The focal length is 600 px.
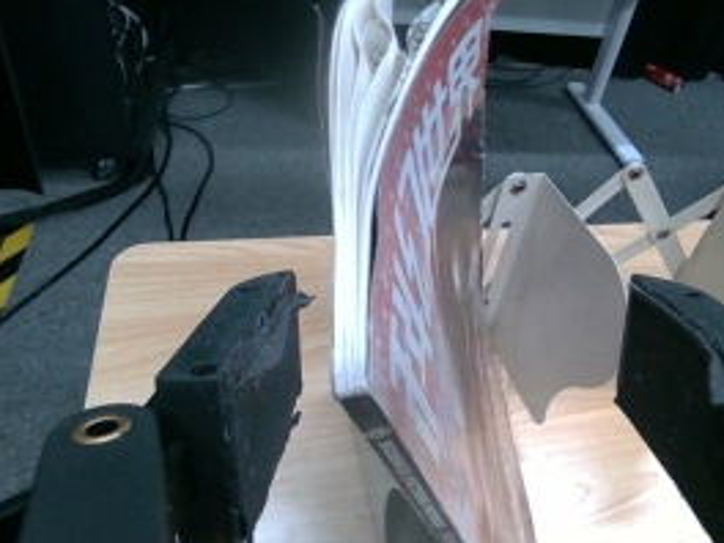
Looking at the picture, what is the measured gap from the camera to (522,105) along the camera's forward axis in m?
1.953

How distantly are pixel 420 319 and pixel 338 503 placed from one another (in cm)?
21.2

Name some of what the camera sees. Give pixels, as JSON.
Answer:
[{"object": "red magazine", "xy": [440, 324]}]

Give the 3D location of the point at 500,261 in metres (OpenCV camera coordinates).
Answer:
(0.083, -0.006, 0.351)

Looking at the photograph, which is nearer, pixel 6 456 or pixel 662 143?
pixel 6 456

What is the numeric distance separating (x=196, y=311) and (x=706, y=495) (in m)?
0.387

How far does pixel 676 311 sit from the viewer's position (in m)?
0.084

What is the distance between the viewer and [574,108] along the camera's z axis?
1.972 metres

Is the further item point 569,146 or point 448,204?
point 569,146

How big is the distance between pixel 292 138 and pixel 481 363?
147.6 cm

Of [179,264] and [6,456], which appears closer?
[179,264]

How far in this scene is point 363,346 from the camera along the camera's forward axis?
109 mm

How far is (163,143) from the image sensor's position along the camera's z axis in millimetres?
1632

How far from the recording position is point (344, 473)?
349 millimetres

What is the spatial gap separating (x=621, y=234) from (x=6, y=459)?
0.981m

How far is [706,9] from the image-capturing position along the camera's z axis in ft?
6.651

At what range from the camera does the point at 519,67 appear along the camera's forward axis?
2.155m

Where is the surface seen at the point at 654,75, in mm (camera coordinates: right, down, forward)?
(1098, -737, 2168)
